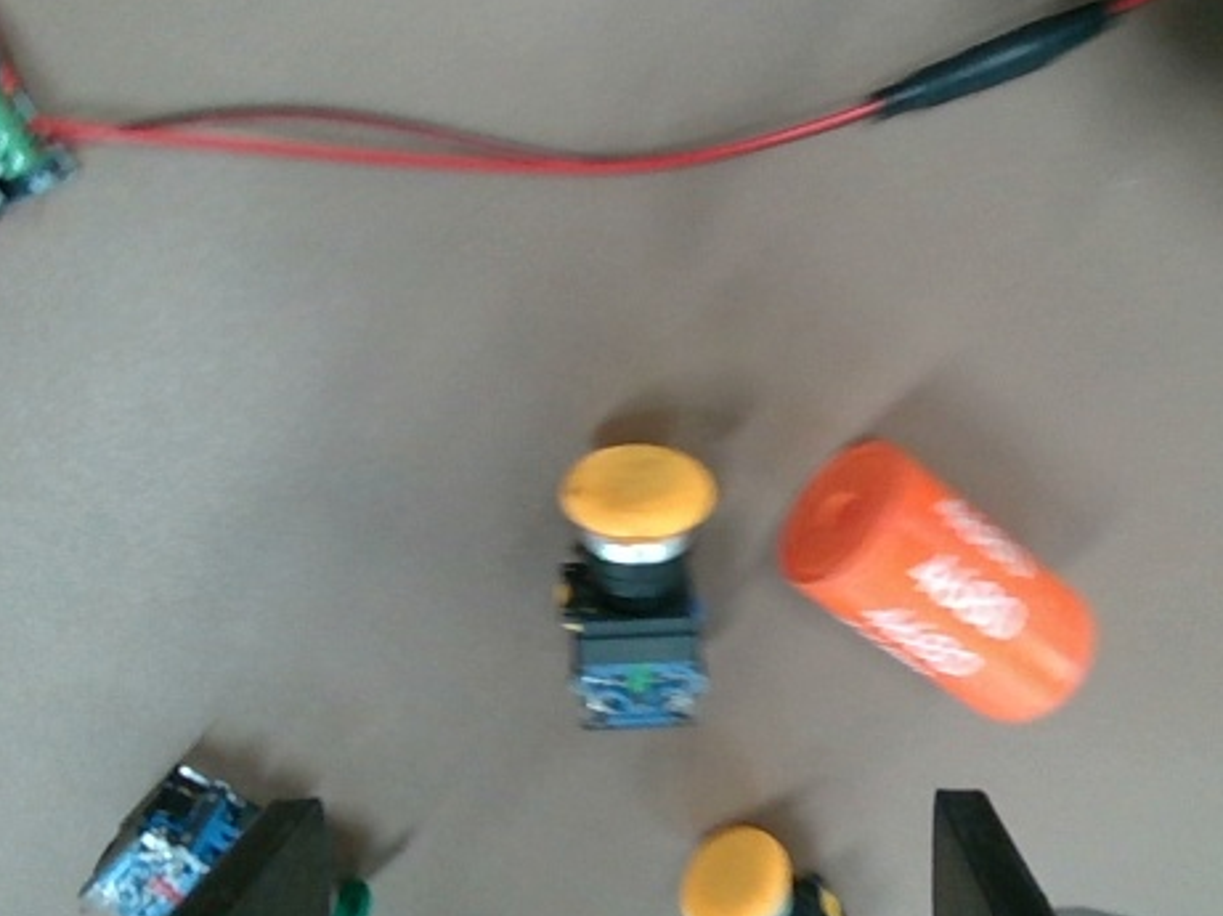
[request] If a divider is placed between the yellow-capped button at (630, 489) and the orange cylinder at (884, 542), on which side of it in the image does the orange cylinder at (884, 542) end up, left or right?
[reply] Right.
[request] If the image were mirrored left-to-right, which side would the orange cylinder at (884, 542) be on relative to the yellow-capped button at (630, 489), left or right?
[reply] Left.
